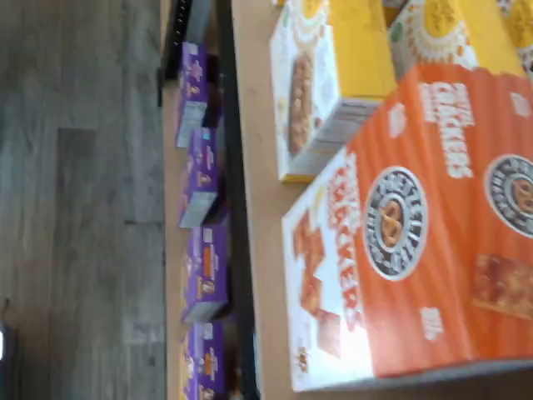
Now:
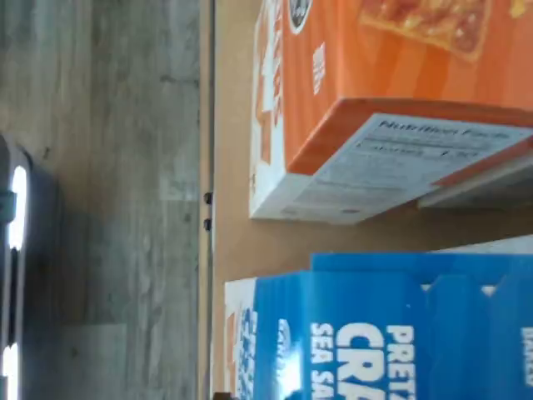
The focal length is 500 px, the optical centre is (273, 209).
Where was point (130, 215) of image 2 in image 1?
[92, 363]
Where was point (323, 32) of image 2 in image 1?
[435, 301]
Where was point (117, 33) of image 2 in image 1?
[81, 183]
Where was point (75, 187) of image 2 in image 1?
[35, 338]
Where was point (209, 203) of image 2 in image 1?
[244, 375]
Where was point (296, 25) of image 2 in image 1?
[386, 273]
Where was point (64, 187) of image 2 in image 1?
[23, 339]
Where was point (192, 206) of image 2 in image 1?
[157, 348]
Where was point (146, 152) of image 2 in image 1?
[109, 296]
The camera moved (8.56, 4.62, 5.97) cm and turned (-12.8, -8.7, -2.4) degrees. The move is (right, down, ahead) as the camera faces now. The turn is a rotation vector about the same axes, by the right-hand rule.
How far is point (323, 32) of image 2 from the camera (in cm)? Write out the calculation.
Same point in image 1: (435, 301)
Lens distortion: small
Without the rotation = (435, 301) rotated by (12.8, 8.7, 2.4) degrees = (518, 199)
Shift in x = 518 − 323 = 195 px
Pixels from centre = 518 − 273 = 245 px
Depth = (focal length × move right − pixels from centre × move ahead) ÷ shift = (500 × 8.56 − 245 × 5.97) ÷ 195 = (4280 − 1462.65) ÷ 195 = 2817.35 ÷ 195 = 14.4 cm
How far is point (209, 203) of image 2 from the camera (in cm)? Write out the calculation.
Same point in image 1: (244, 375)
Lens distortion: small
Without the rotation = (244, 375) rotated by (12.8, 8.7, 2.4) degrees = (316, 258)
Shift in x = 316 − 209 = 107 px
Pixels from centre = 316 − 273 = 43 px
Depth = (focal length × move right − pixels from centre × move ahead) ÷ shift = (500 × 8.56 − 43 × 5.97) ÷ 107 = (4280 − 256.71) ÷ 107 = 4023.29 ÷ 107 = 37.6 cm
